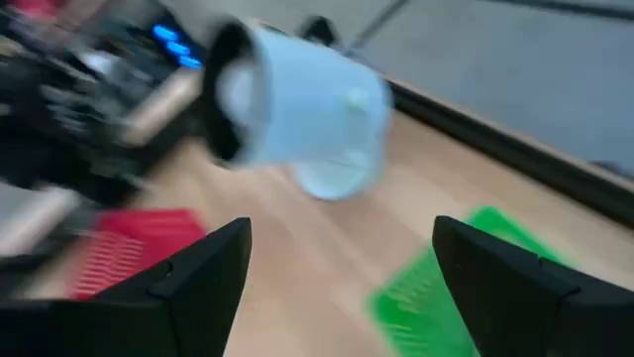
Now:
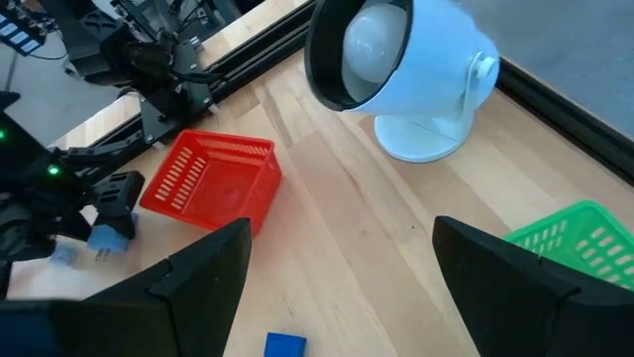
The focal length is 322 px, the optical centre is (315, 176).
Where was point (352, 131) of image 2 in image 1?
[277, 183]
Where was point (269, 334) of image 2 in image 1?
out of view
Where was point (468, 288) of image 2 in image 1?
on the gripper
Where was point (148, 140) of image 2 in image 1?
[76, 231]
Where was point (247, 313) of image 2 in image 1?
out of view
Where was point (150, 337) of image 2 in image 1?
on the gripper
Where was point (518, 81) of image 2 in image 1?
[416, 104]
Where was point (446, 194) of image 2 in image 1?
[372, 225]
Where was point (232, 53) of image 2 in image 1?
[157, 128]
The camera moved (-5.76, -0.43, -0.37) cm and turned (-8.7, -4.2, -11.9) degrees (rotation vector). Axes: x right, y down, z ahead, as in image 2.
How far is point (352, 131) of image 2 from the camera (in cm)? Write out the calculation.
In image 1: (277, 183)
Lens distortion: small
Without the rotation = (277, 183) rotated by (8.7, 4.2, 11.9) degrees = (305, 129)
Disparity in x = 305 - 352 = -47 px
Pixels from centre = 305 - 315 = -10 px
Depth = (focal length × move right - pixels from centre × move ahead) / disparity = (322 × (-5.76) - (-10) × (-0.37)) / (-47) = (-1854.72 - 3.7) / (-47) = -1858.42 / (-47) = 39.5 cm
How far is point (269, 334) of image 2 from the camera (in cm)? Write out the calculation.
In image 1: out of view, so can't triangulate
Depth by eye ≈ 29.7 cm
